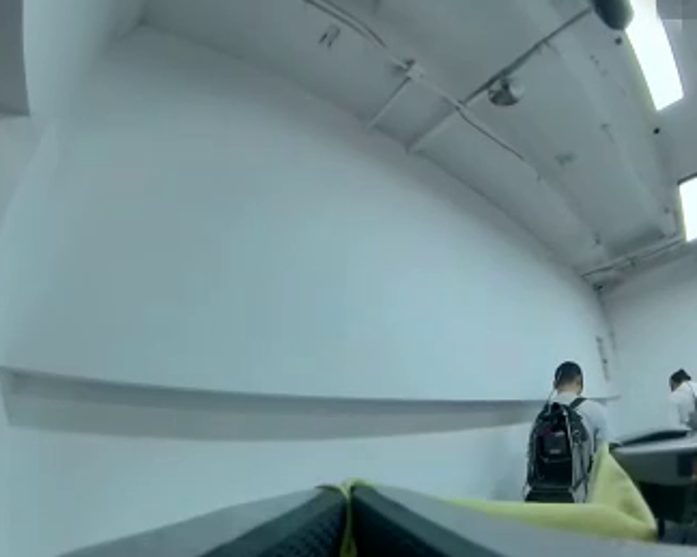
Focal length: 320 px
Query: Please report the distance between the lens and the surface at 151,444.
Result: 0.83 metres
Query: Which of the surface at 291,56 and the surface at 472,289 is the camera farther from?
Result: the surface at 472,289
Query: Estimate the camera's range to the surface at 334,54.
Result: 1.60 metres
